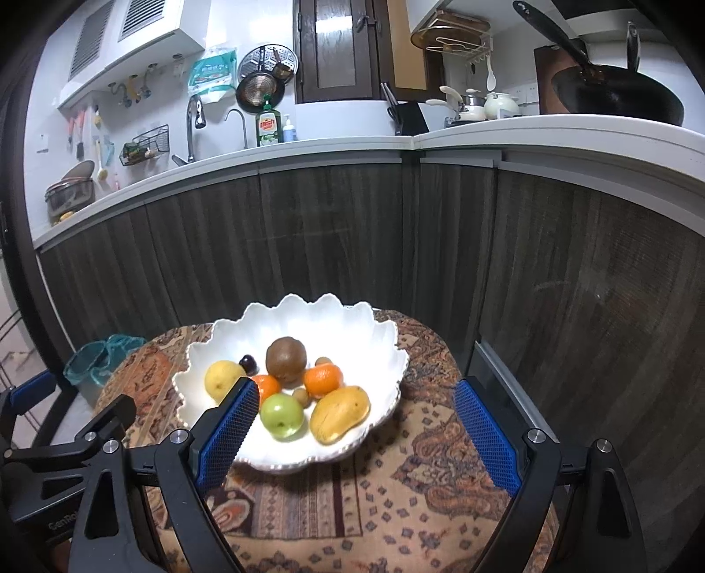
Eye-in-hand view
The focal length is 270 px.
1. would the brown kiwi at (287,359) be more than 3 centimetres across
yep
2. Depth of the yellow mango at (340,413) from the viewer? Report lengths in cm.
26.0
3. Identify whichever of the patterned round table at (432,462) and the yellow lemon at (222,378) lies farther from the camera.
yellow lemon
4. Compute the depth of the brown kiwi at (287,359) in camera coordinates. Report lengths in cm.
32.4
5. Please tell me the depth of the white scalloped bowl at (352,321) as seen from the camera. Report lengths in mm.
390
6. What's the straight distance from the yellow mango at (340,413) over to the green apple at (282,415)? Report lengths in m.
0.060
